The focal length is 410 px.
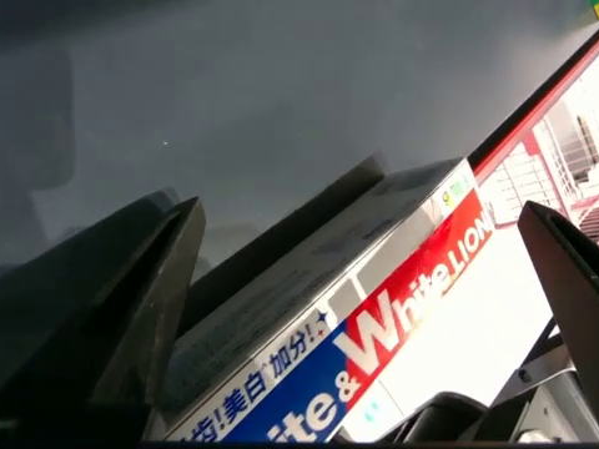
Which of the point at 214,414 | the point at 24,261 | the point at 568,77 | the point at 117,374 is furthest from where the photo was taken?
the point at 568,77

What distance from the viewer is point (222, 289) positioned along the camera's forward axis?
0.477 feet

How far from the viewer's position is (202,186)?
146 millimetres

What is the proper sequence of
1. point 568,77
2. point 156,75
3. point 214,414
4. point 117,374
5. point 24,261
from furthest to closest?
point 568,77 → point 156,75 → point 24,261 → point 214,414 → point 117,374

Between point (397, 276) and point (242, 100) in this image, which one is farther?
point (242, 100)

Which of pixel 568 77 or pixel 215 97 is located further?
pixel 568 77

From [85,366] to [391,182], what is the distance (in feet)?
0.448

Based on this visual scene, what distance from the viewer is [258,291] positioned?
0.138 m

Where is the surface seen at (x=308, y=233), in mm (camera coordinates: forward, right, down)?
(166, 4, 4)

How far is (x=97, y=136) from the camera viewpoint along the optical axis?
133 mm

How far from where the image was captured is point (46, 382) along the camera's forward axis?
70mm

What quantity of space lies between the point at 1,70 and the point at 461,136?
0.202 metres

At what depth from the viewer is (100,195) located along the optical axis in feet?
0.428

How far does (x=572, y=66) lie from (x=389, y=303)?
1.042 feet

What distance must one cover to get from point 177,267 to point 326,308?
0.136 feet

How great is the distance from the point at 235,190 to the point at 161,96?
40 millimetres

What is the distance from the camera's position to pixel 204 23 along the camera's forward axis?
0.513ft

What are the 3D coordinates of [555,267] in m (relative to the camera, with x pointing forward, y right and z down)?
(0.100, 0.067, 0.011)

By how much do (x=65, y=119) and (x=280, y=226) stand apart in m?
0.078

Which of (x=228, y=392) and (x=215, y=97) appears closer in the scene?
(x=228, y=392)

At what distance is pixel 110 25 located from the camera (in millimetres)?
140

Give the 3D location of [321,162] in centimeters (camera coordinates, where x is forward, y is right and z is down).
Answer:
(17.3, 1.0, -2.6)

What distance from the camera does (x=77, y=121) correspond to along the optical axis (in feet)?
0.429
